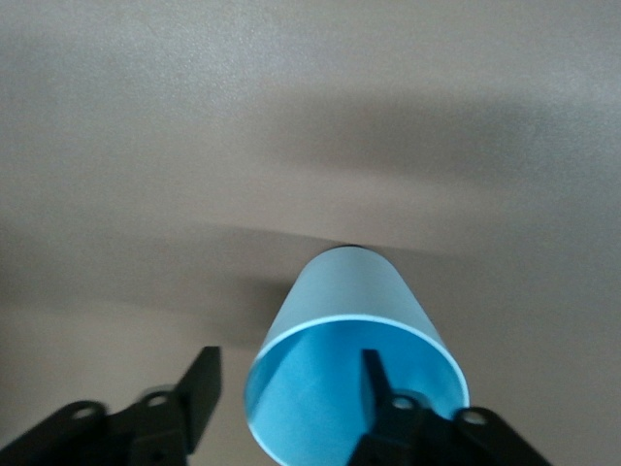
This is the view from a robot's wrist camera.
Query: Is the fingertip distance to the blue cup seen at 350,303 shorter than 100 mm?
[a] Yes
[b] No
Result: [a] Yes
